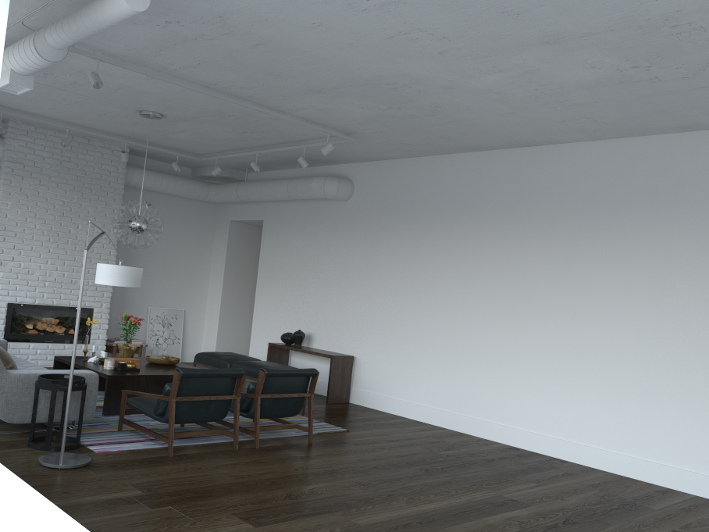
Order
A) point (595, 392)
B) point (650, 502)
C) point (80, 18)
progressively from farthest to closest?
point (595, 392), point (650, 502), point (80, 18)

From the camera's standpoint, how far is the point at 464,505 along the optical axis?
4957mm

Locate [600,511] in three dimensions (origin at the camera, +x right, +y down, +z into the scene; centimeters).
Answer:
(184, 184, 519)

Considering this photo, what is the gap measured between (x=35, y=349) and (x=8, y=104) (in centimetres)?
326

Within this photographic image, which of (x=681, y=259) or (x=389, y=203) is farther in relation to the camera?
(x=389, y=203)

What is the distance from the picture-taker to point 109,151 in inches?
390

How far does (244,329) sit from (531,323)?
5.93 m

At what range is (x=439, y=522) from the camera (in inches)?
178

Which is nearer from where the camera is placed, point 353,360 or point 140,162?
point 353,360

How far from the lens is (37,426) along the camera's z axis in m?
5.95

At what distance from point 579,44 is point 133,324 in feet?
18.0

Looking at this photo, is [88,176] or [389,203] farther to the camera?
[88,176]

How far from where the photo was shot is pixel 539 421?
282 inches

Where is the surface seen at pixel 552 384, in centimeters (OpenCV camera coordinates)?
(202, 121, 709)

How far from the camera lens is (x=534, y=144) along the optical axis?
7449 millimetres

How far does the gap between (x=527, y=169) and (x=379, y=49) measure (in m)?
3.06

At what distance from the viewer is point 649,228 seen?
6.56 m

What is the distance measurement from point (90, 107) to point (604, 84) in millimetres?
5545

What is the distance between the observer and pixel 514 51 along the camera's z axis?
16.0ft

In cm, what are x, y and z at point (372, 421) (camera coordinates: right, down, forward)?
(21, 178, 792)

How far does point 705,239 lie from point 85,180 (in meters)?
7.78

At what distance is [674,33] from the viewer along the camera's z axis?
429cm

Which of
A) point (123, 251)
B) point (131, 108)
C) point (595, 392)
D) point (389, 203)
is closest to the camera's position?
point (595, 392)
